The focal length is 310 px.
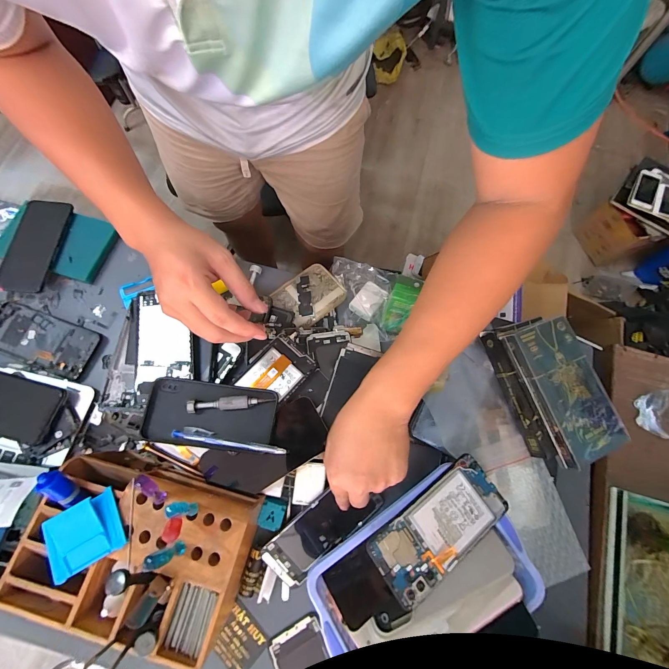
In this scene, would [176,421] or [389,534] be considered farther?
[176,421]

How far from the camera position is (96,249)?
1.628 ft

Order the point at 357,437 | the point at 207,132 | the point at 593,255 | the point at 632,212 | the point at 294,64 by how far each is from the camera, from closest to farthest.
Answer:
the point at 294,64 → the point at 357,437 → the point at 207,132 → the point at 632,212 → the point at 593,255

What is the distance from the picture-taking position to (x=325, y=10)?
19.6cm

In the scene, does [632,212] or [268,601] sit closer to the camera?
[268,601]

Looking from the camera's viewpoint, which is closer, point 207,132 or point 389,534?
point 389,534

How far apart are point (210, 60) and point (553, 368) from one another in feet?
1.595

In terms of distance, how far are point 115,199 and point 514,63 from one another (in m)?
0.357

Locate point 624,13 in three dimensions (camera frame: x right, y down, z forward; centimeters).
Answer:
(16.1, -17.8, 16.9)

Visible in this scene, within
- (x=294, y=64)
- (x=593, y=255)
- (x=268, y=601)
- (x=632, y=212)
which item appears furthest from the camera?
(x=593, y=255)

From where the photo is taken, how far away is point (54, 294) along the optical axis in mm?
481

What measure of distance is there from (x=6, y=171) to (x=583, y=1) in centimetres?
226.7

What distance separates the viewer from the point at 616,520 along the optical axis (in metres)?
0.394

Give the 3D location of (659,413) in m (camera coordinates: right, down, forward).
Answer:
(0.455, 0.110, 0.427)

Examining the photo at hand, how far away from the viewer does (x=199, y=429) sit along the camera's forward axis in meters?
0.381

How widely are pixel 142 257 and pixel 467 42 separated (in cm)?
51.3

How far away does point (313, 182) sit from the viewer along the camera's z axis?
0.568 metres

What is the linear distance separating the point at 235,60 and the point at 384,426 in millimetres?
348

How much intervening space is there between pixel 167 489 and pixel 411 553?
26.5 cm

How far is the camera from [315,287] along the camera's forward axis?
49.7cm

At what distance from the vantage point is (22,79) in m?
0.284

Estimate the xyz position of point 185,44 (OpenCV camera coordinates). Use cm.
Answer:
(-11.0, -21.5, 22.6)

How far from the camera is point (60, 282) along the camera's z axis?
1.594ft
